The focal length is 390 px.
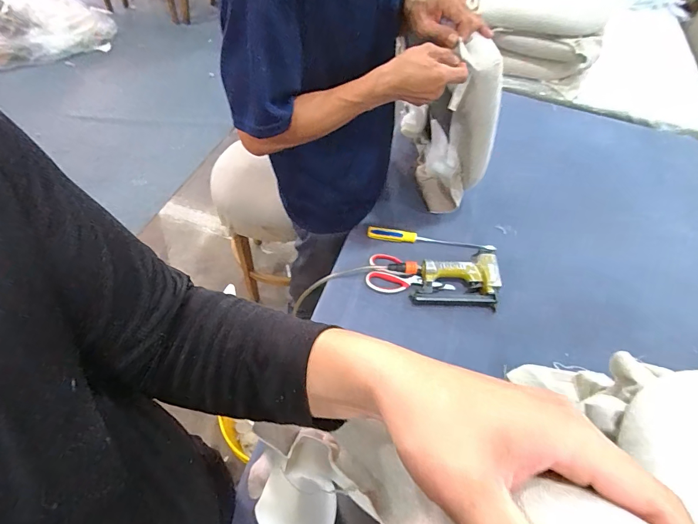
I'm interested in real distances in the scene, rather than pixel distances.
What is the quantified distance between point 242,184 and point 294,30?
2.287ft

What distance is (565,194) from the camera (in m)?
1.073

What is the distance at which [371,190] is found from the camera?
0.832 metres

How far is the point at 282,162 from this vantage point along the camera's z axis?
803mm

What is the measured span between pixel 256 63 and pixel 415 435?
53.7cm

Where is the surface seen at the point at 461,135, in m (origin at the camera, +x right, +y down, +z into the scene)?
(0.228, -0.256, 0.785)

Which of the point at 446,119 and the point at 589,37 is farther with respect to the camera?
the point at 589,37

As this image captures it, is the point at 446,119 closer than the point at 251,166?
Yes

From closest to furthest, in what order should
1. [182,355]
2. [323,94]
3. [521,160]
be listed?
1. [182,355]
2. [323,94]
3. [521,160]

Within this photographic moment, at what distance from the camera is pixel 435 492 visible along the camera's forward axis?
0.587 feet

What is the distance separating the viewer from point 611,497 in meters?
0.170

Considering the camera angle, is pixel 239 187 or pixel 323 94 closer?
pixel 323 94

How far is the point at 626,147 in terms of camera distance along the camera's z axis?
115.5 cm

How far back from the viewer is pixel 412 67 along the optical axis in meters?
0.560

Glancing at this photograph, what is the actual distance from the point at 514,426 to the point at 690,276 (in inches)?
38.39

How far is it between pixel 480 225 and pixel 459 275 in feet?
0.588

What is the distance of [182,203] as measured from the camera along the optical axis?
78.97 inches

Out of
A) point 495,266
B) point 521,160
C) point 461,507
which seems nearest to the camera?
point 461,507

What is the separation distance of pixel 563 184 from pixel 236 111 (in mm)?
921

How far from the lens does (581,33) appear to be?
127.0 cm

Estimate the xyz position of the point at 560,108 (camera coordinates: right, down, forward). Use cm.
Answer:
(72.3, -52.4, 131.7)

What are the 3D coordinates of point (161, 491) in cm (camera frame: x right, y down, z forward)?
(-16.6, 20.3, 34.2)

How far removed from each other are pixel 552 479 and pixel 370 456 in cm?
14.2
